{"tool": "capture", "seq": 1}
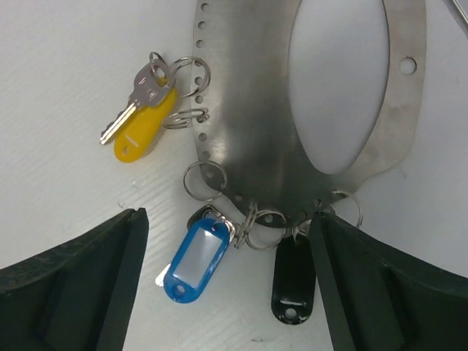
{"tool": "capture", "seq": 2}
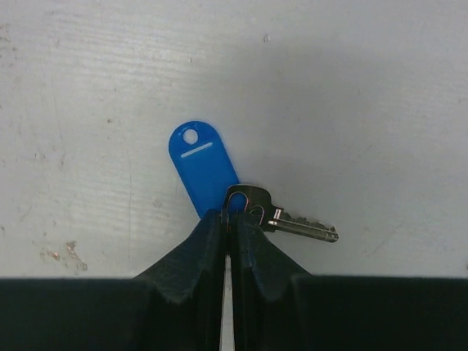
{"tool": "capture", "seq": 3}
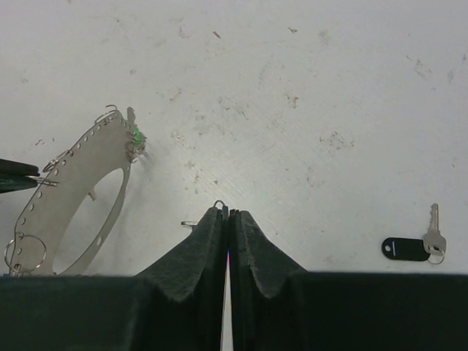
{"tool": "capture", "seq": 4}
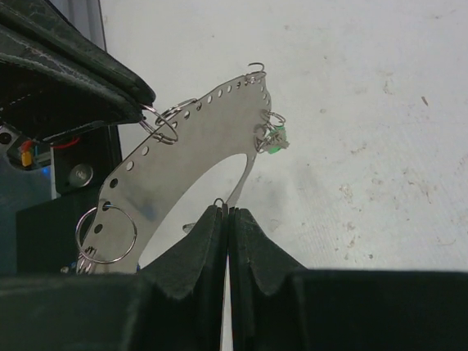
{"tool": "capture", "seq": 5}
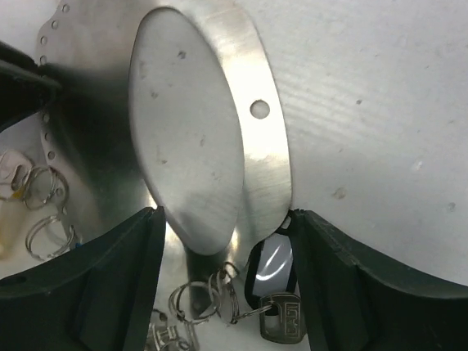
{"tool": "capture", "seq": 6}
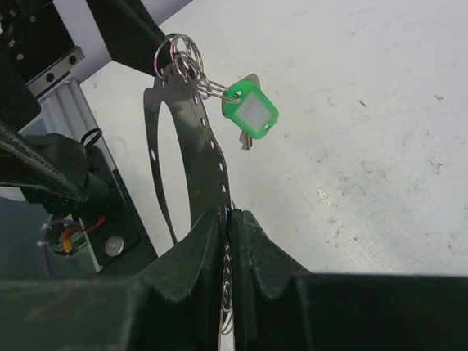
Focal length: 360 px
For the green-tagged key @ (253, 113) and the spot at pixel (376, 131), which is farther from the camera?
the spot at pixel (376, 131)
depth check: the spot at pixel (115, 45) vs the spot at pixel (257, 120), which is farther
the spot at pixel (115, 45)
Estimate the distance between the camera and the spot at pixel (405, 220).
0.402 m
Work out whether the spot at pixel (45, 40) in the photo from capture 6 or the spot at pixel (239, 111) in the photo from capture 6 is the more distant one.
the spot at pixel (45, 40) in the photo from capture 6
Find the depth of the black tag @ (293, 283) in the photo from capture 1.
0.188 m
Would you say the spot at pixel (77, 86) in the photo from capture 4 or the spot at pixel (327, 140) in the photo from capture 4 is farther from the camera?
the spot at pixel (327, 140) in the photo from capture 4
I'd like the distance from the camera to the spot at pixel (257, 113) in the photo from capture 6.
0.165 m
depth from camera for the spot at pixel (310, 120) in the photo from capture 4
0.399 m
